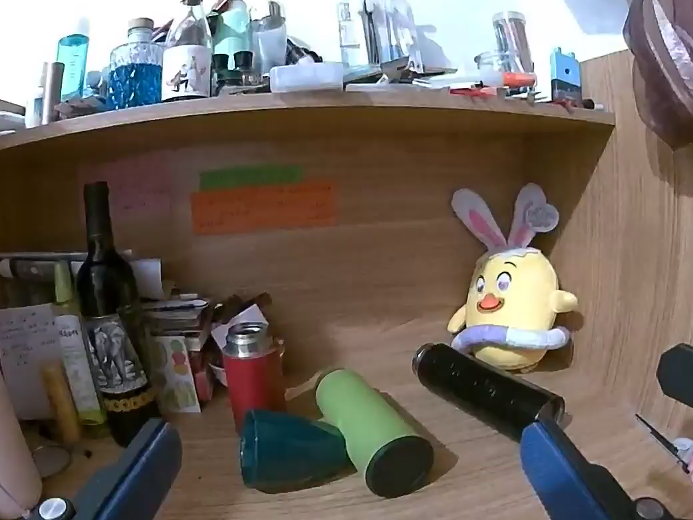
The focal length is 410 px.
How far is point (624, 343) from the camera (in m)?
0.441
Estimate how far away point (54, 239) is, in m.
0.490
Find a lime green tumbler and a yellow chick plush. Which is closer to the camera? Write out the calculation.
Lime green tumbler: at (394, 459), depth ≈ 32.8 cm
Yellow chick plush: at (505, 321), depth ≈ 52.3 cm
Depths: 32.8 < 52.3
Closer: lime green tumbler
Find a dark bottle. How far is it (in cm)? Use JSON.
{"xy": [106, 285], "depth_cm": 36.3}
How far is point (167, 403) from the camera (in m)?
0.486
